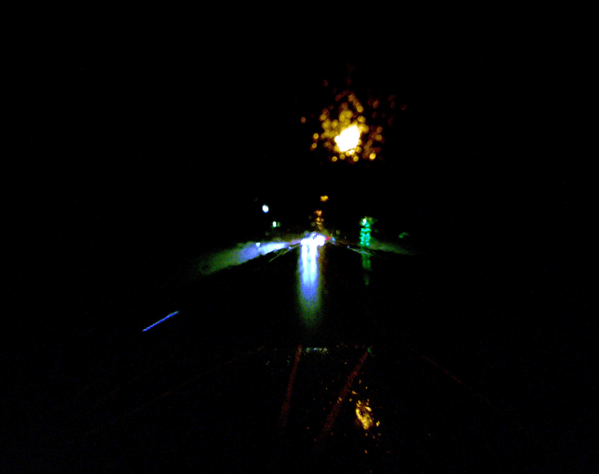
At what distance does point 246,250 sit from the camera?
1322 centimetres

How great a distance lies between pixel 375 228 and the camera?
20.8 meters

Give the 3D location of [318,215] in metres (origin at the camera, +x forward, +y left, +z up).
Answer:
(32.77, -2.83, 3.74)

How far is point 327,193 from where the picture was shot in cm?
1629

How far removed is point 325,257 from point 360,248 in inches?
323

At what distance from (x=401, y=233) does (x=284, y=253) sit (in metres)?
11.2

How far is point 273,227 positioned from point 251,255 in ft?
32.2

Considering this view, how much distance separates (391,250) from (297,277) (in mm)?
10227

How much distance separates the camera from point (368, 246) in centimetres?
2302

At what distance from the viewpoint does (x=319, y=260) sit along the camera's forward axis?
47.8ft

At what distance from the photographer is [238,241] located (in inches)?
469

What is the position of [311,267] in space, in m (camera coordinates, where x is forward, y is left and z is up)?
(11.22, -0.60, -1.51)

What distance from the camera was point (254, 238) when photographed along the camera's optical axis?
15.7m

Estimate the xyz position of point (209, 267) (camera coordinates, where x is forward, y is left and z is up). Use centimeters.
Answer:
(818, 354, -111)

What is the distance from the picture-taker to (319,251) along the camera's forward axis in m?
23.1

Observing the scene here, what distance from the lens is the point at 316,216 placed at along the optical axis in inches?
1465
